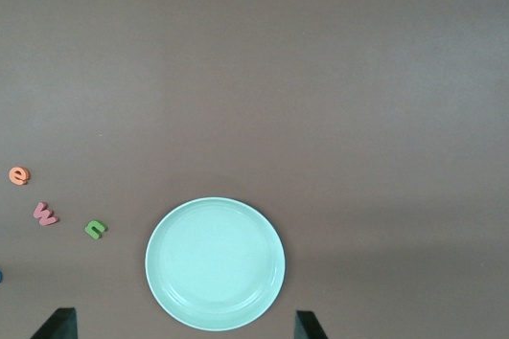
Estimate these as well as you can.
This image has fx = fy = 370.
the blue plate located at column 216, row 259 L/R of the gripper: Right.
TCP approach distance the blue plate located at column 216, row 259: 372 millimetres.
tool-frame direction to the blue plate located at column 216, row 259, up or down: Down.
